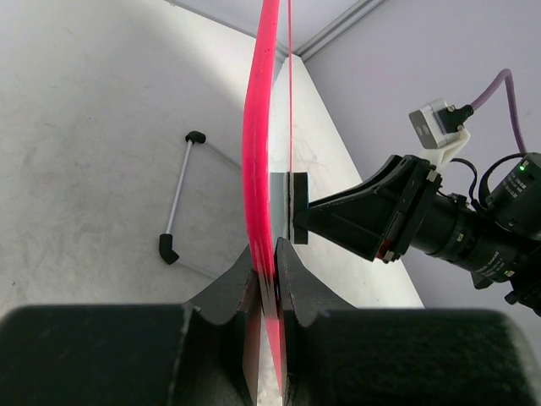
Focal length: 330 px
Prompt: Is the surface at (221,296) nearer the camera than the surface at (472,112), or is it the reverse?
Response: The surface at (221,296) is closer.

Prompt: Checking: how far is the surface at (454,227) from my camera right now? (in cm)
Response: I'd say 29.6 cm.

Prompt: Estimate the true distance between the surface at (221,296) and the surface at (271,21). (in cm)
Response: Roughly 9.1 cm in a straight line.

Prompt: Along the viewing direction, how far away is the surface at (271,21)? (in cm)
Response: 11.2 cm or so.

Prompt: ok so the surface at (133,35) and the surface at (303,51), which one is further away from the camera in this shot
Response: My answer is the surface at (303,51).

